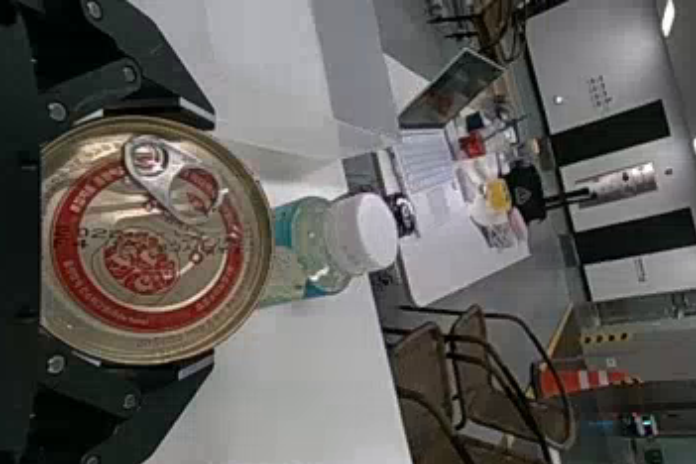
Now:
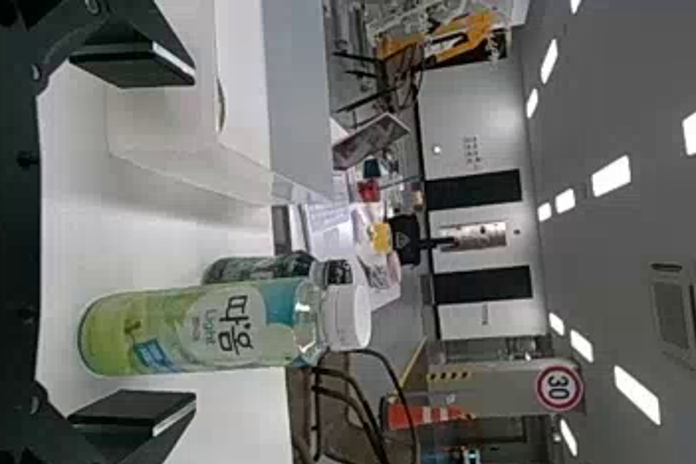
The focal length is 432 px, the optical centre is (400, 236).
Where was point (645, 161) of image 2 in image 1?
out of view
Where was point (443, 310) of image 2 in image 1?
[590, 270]
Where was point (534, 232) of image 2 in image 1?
[691, 169]
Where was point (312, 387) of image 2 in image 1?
[447, 354]
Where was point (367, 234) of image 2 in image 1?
[479, 192]
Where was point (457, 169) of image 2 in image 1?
[585, 116]
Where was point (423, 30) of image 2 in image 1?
out of view
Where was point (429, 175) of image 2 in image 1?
[553, 128]
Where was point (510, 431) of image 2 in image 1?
[691, 396]
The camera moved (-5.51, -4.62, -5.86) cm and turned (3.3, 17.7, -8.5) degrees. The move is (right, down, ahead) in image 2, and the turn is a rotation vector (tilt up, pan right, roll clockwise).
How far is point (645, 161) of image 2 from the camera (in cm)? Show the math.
Match in image 1: out of view, so can't triangulate
Depth by eye ≈ 356.6 cm
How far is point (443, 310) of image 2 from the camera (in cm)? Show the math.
Match in image 1: (590, 270)
Lens distortion: small
Corrected for the turn = (590, 270) rotated by (-3.3, -17.7, 8.5) degrees = (439, 308)
Shift in x = 439 - 443 = -4 px, too small to triangulate
Depth by eye ≈ 732.8 cm
